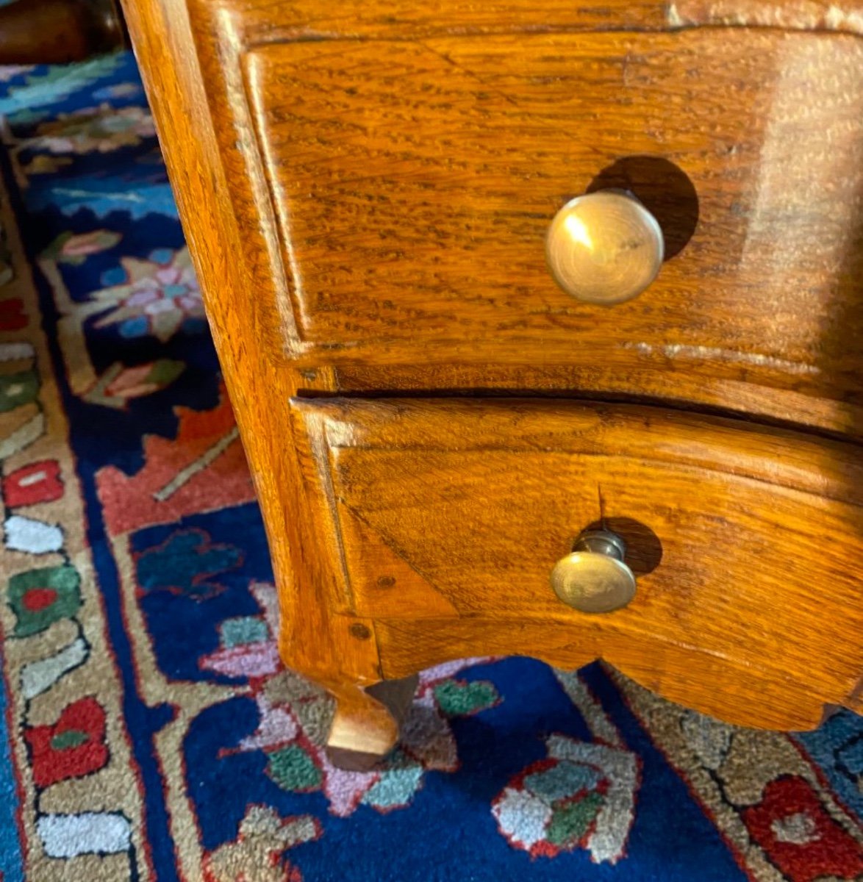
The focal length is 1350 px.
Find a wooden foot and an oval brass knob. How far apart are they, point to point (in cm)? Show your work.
Wooden foot: at (368, 722), depth ≈ 60.1 cm
Oval brass knob: at (604, 247), depth ≈ 35.7 cm
Gap across the image ≈ 19.2 cm
Depth gap = 60.1 - 35.7 = 24.4 cm
Straight-line distance = √(gap across the image² + depth gap²) = √(19.2² + 24.4²) = 31.0 cm
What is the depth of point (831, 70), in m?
0.343
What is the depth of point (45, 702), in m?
0.660
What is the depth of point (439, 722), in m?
0.640
